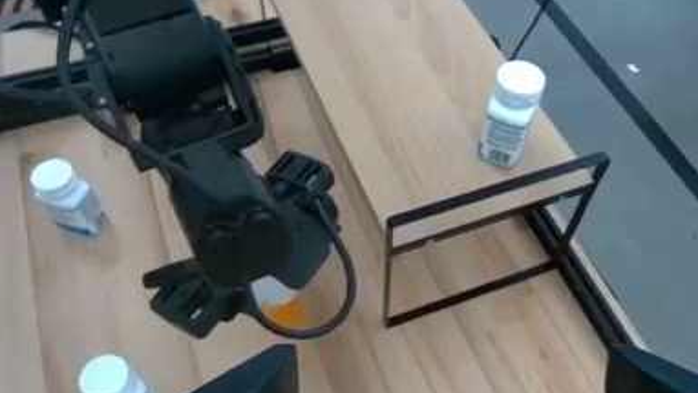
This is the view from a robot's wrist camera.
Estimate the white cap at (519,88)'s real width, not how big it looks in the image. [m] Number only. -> 0.04
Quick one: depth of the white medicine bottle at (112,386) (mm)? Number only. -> 476
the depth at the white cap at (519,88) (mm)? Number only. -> 469
